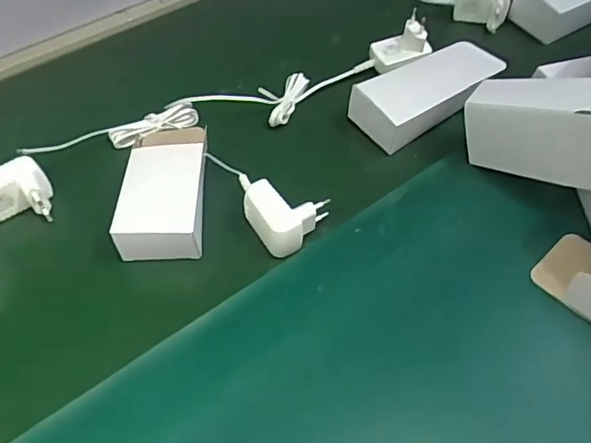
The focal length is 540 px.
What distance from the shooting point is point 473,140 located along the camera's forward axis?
1.570 feet

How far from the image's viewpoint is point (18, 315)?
43.4 cm

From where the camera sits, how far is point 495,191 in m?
0.483

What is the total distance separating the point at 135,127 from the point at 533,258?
0.382m

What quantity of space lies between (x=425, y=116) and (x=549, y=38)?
248 mm

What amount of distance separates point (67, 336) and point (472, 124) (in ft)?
1.269

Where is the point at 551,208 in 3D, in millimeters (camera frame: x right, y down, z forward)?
(222, -11, 465)

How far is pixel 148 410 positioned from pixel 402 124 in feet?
1.046

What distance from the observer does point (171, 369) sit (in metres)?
0.379

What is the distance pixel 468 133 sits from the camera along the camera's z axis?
47.9 cm

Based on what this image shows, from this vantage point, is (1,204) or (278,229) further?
(1,204)

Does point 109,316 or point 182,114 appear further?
point 182,114

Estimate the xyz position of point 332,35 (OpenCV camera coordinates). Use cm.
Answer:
(4.4, -22.2, 64.2)

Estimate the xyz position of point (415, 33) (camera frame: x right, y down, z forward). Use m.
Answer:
(0.127, -0.199, 0.568)

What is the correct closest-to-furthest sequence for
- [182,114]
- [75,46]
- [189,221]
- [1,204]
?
[189,221] → [1,204] → [182,114] → [75,46]

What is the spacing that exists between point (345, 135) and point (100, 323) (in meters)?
0.287

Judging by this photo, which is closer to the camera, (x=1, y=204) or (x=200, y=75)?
(x=1, y=204)

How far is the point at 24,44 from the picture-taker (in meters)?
0.612

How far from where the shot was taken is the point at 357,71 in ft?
1.901

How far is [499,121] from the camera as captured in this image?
45.6 cm

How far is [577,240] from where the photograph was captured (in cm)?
43.6

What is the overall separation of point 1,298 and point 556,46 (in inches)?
25.22

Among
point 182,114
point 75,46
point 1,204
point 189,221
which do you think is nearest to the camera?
point 189,221
